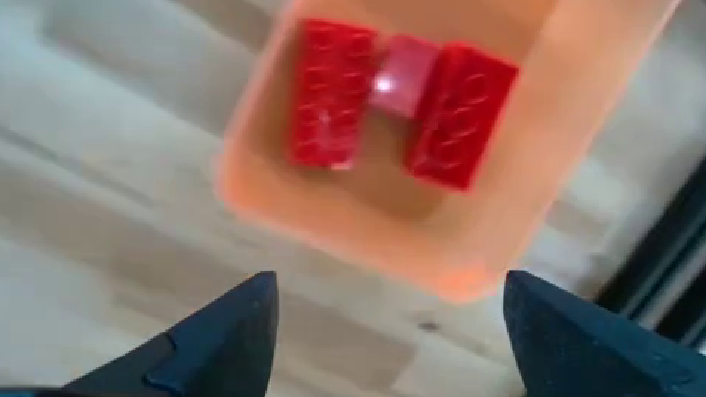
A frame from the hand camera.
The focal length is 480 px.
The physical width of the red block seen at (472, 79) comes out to 3.5 centimeters.
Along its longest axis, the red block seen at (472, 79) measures 5.9 centimeters.
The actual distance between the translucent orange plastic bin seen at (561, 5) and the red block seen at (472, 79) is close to 6.9 centimeters.
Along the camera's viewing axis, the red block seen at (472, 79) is 21.0 centimeters out.
